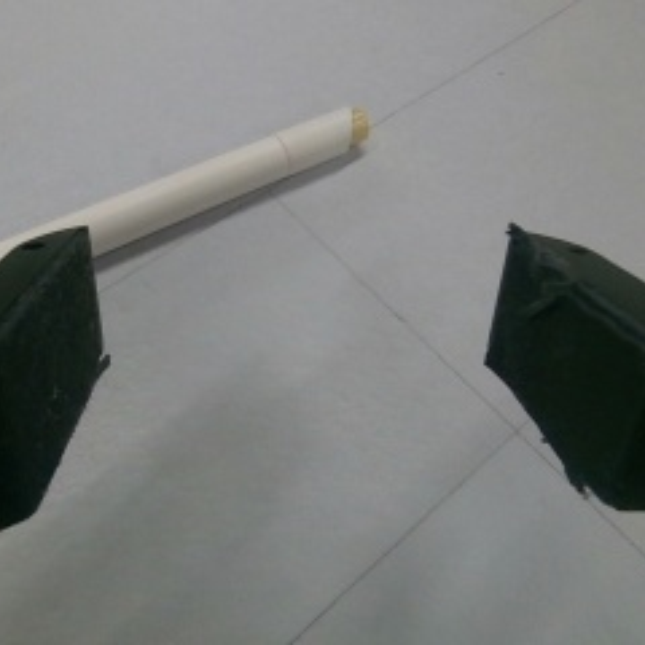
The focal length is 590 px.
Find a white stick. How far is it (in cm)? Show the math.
Pixel: (119, 213)
Edge pixels: (99, 203), (117, 248)
Size in the image = sqrt((117 - 99)**2 + (248 - 203)**2) = 48 px
True size ~ 1.3 cm
Distance = focal length * true size / size in the image = 590 * 1.3 / 48 = 16.0 cm
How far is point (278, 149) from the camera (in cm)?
16.5
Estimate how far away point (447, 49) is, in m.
0.201
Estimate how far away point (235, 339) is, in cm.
14.7
